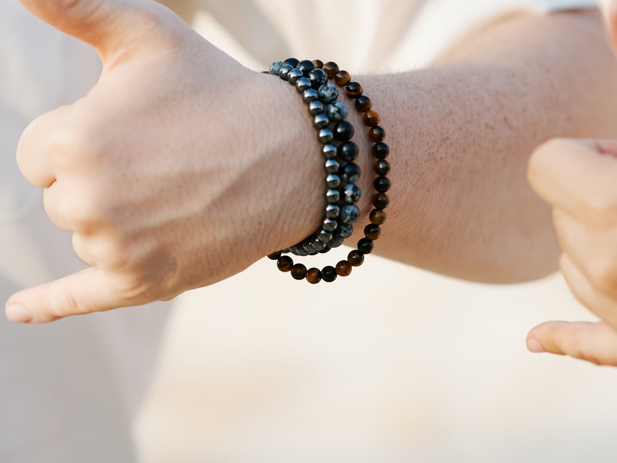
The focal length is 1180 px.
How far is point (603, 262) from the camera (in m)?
0.324
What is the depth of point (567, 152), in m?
0.334
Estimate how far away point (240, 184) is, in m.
0.356
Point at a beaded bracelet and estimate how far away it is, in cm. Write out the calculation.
Pixel: (349, 156)
Edges: (331, 282), (360, 84)
Span in the image = √((360 - 331)² + (282 - 84)²) = 200 px
Physical span ≈ 6.5 cm
Distance = focal length × physical span / span in the image = 1180 × 6.5 / 200 = 38.4 cm
